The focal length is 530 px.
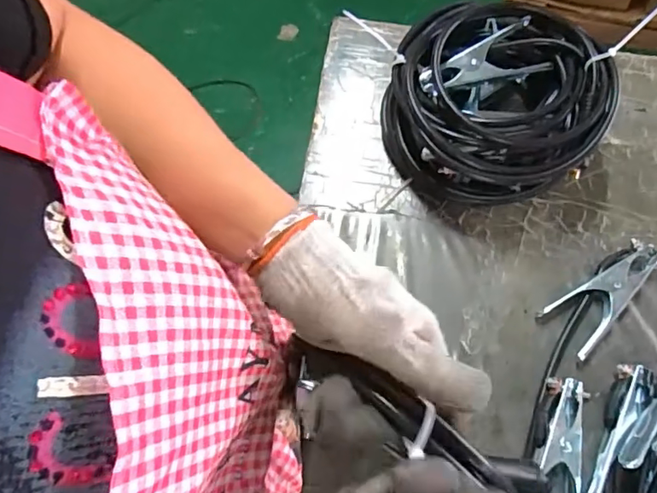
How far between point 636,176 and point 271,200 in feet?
1.388

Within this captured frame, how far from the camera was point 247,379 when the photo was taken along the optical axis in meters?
0.283

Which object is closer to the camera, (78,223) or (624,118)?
(78,223)

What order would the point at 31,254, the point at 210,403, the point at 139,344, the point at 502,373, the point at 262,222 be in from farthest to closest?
the point at 502,373, the point at 262,222, the point at 210,403, the point at 139,344, the point at 31,254

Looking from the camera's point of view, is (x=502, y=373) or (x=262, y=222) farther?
(x=502, y=373)

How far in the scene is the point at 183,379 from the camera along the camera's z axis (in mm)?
235

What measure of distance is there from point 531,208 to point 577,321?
12.3cm

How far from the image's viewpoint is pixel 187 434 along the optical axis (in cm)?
23.6

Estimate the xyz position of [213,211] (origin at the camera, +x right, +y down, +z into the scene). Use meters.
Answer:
(-0.061, -0.019, 0.310)

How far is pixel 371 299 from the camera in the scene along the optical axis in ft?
0.920

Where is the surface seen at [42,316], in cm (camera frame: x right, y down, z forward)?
(-9.3, 2.3, 19.3)

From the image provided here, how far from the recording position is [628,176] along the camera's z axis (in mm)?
532

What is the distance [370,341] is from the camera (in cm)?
27.5

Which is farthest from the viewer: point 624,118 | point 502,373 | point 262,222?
point 624,118

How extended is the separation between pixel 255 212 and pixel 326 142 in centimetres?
28.6

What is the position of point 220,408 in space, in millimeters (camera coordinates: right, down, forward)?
(-49, 76, 263)

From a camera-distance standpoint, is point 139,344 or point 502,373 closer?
point 139,344

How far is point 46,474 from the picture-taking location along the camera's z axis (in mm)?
194

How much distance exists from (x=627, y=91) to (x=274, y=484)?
1.765ft

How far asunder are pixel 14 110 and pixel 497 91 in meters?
0.483

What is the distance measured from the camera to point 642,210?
0.513m

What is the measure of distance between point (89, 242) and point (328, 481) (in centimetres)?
33.0

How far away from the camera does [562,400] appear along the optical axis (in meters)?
0.443
